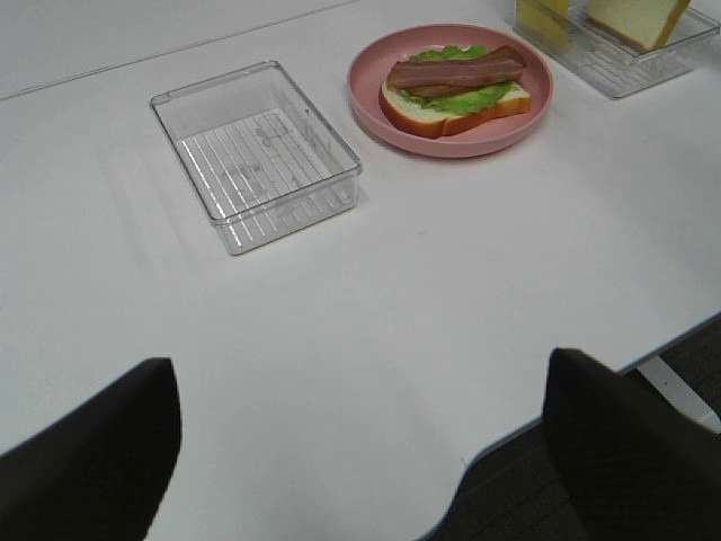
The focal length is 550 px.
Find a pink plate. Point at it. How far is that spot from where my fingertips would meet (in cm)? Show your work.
Where the fingertips would meet: pixel (358, 392), depth ≈ 12.1 cm
Pink plate: pixel (372, 64), depth ≈ 61.9 cm
Forward = object depth - fingertip depth = 61.9 - 12.1 = 49.8 cm
Right of the fingertips ≈ 1.6 cm
Down from the fingertips ≈ -23.3 cm
Total distance = √(forward² + right² + down²) = √(49.8² + 1.6² + (-23.3)²) = 55.0 cm
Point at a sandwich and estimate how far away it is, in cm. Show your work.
Position in the image: (436, 95)
Edges: (381, 106), (522, 74)
Apparent size = √((522 - 381)² + (106 - 74)²) = 145 px
Real size ≈ 14.6 cm
Distance from the camera = focal length · real size / apparent size = 550 · 14.6 / 145 = 55.4 cm
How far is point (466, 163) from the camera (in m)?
0.532
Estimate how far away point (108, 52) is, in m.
0.677
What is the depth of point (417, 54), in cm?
63.3
